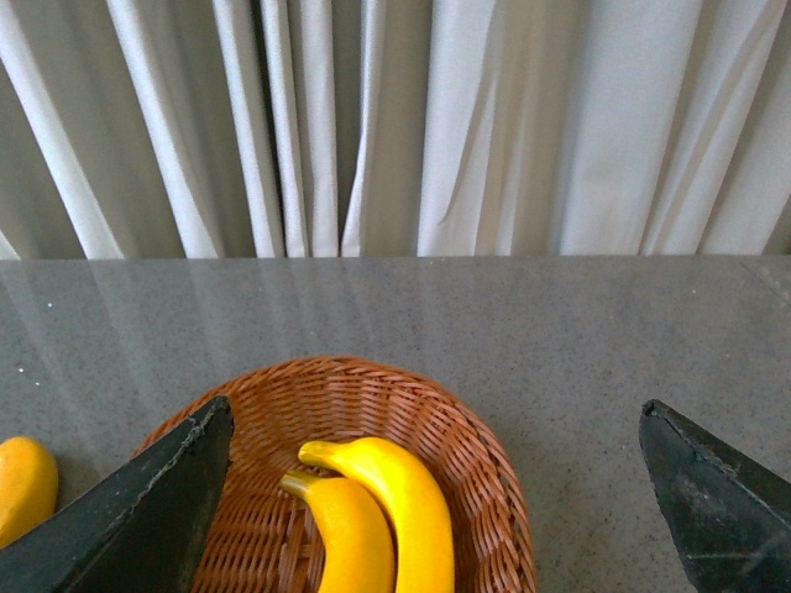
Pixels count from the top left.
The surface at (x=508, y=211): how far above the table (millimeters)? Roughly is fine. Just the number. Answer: 64
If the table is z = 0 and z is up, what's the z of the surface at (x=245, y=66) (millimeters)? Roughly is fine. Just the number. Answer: 235
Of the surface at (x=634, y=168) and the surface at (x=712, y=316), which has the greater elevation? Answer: surface at (x=634, y=168)
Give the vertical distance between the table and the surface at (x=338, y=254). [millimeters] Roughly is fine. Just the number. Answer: 0
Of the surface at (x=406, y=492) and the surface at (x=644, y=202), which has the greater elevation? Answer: surface at (x=644, y=202)
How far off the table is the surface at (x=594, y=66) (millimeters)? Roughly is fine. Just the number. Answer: 230
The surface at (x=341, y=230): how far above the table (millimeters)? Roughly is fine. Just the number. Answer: 32
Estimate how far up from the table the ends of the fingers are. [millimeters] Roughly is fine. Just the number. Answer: 232
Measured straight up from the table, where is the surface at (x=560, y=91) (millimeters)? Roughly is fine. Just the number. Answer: 202
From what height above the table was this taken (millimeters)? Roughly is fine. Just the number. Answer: 306
